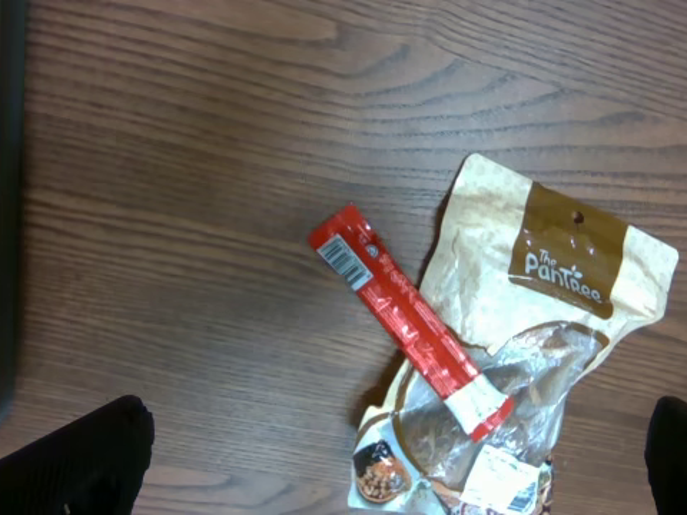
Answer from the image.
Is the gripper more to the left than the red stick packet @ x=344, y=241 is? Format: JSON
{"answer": false}

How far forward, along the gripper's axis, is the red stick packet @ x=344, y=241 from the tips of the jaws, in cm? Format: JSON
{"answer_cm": 17.1}

